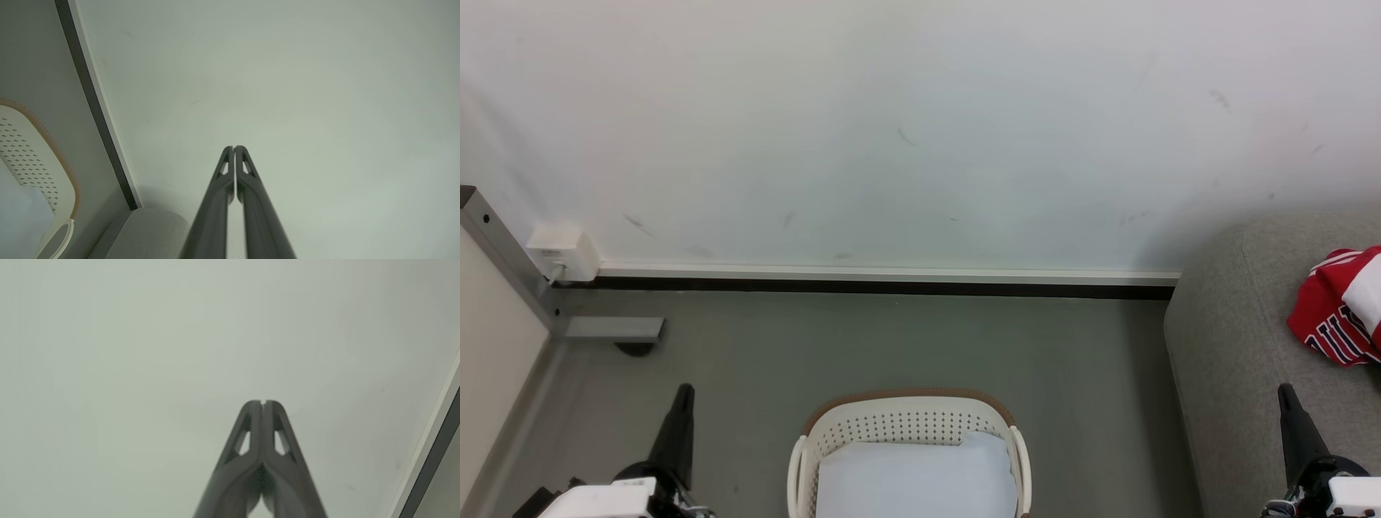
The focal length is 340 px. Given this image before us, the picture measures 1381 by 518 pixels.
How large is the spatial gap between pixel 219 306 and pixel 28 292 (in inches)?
12.03

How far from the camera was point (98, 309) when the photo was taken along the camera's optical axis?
22.83 inches

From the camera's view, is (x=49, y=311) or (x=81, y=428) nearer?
(x=49, y=311)

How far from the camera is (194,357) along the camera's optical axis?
614 mm

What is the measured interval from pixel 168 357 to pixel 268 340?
0.18m

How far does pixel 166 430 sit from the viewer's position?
0.70m

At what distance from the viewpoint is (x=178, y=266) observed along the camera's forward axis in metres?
0.54

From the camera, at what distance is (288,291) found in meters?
0.55

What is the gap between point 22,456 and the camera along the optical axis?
744mm

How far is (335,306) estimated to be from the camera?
1.807 feet

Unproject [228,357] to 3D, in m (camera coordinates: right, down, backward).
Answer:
(-0.003, -0.056, -0.609)

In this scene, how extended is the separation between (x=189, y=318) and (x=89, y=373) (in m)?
0.22

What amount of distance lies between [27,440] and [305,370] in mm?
578

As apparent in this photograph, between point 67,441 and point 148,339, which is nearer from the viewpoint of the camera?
point 148,339

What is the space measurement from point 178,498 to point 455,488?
621 millimetres

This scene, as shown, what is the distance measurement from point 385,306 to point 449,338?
0.14 meters

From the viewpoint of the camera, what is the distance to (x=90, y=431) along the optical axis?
27.79 inches

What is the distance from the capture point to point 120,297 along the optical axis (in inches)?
22.33

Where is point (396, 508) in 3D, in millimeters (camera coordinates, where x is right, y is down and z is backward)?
(406, 296, -780)

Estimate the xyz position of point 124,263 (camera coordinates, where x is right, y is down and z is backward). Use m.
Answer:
(-0.163, -0.194, -0.540)

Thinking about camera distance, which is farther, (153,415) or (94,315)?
(153,415)
